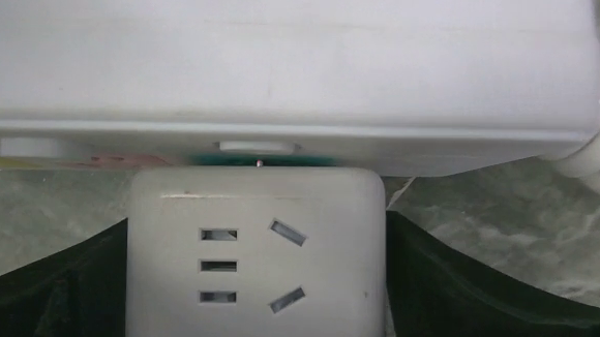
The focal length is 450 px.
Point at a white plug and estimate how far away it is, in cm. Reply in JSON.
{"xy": [255, 284], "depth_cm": 9.4}
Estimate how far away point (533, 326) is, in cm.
5.7
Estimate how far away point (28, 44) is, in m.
0.07
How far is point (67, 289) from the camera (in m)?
0.09
